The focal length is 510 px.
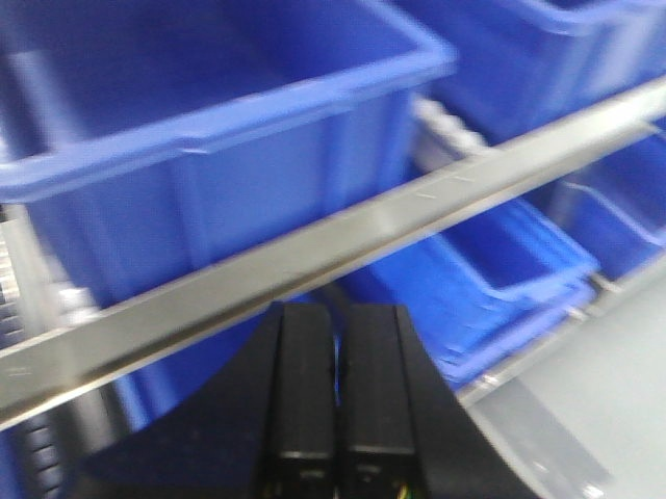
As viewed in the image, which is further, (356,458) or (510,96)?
(510,96)

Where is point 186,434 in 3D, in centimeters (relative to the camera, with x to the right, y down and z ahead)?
(-1.9, 2.9, 7.2)

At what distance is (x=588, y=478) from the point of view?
1.091m

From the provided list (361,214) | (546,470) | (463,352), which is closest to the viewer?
(361,214)

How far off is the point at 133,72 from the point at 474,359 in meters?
0.710

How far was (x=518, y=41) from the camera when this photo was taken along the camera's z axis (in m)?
0.571

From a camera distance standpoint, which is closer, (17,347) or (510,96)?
(17,347)

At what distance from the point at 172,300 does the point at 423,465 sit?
1.297 feet

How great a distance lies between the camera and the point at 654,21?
0.612 m

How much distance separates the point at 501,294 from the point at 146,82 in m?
0.604

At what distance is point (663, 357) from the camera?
1.306 m

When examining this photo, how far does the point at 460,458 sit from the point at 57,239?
358 millimetres

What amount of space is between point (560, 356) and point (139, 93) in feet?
3.854

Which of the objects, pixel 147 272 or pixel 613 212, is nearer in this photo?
pixel 147 272

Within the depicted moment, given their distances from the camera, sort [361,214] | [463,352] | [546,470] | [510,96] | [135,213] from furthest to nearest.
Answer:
[546,470]
[463,352]
[510,96]
[361,214]
[135,213]

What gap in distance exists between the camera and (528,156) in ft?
2.027

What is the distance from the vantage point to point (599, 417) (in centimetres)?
119.0

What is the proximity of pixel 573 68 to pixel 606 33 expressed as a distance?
0.154 ft

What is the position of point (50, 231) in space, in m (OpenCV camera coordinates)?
(-0.185, 0.003, 0.355)

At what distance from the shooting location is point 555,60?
1.829 ft

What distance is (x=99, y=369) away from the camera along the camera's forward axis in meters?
0.440

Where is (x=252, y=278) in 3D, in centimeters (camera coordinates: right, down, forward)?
(-6.3, 4.8, 47.5)

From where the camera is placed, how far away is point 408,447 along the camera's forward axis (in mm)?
76
